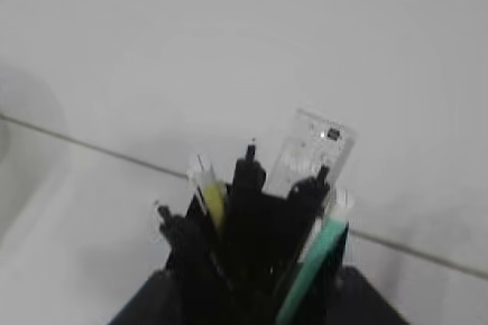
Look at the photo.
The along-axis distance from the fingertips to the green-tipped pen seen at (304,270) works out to one hundred nineteen millimetres.
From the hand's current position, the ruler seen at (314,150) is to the right.
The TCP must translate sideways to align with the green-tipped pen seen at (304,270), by twenty-seven millimetres right.
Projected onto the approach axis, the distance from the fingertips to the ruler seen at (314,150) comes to one hundred twenty-seven millimetres.
